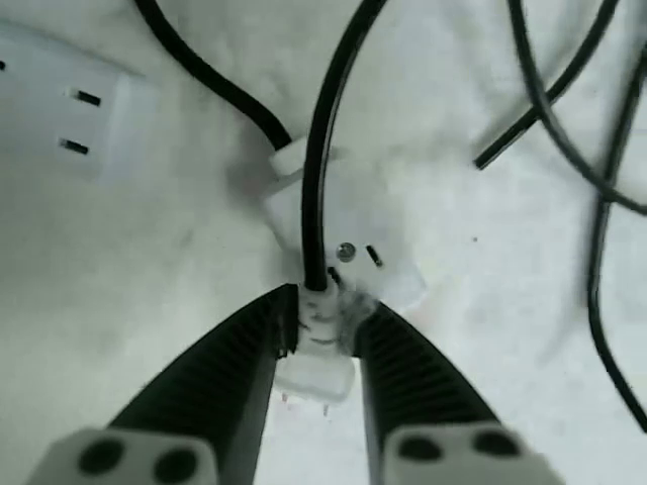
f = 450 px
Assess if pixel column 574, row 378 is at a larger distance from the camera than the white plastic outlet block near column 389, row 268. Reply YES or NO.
YES
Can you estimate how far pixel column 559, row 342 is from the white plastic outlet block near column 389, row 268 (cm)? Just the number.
8.0
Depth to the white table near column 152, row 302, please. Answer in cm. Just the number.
14.4
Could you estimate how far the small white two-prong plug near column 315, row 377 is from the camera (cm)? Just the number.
13.0
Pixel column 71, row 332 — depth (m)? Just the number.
0.143
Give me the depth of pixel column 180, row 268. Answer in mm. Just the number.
142
